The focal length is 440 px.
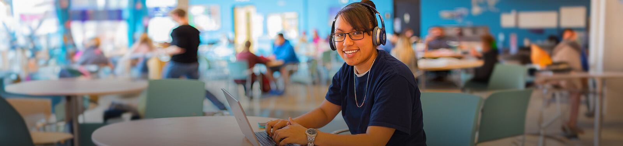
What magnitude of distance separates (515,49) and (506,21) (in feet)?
1.22

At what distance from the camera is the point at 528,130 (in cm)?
409

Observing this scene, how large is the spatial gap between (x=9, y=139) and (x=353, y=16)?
162 centimetres

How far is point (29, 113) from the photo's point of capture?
3264 millimetres

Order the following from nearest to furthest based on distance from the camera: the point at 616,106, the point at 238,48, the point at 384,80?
the point at 384,80
the point at 616,106
the point at 238,48

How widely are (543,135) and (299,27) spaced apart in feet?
15.5

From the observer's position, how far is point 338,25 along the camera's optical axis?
1.43 metres

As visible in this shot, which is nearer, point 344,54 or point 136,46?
point 344,54

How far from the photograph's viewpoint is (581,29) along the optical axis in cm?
512

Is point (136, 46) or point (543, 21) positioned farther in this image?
point (136, 46)

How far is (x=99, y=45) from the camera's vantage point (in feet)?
19.6

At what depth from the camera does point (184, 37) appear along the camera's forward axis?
4359mm

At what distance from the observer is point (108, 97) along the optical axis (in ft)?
15.1

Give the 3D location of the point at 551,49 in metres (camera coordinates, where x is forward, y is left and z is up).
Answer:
(5.19, -2.82, 0.28)

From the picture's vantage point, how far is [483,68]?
4691mm

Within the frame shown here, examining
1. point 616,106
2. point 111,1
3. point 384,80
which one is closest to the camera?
point 384,80

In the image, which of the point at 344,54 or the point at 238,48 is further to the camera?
the point at 238,48

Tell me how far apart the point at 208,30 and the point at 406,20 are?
395 centimetres

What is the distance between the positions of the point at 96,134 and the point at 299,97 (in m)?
4.88

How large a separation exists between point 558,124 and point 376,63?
372cm

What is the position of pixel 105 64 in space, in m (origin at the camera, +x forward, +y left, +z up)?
(5.95, 2.78, 0.12)

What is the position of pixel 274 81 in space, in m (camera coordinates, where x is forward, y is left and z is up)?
(6.70, 0.57, -0.13)

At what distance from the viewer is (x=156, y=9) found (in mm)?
6445
